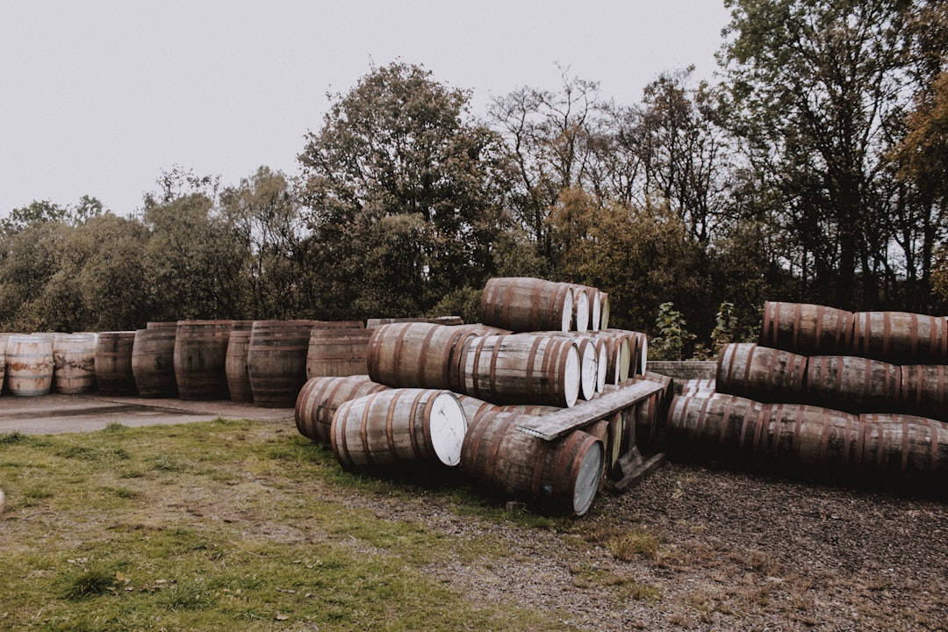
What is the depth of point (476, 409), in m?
5.684
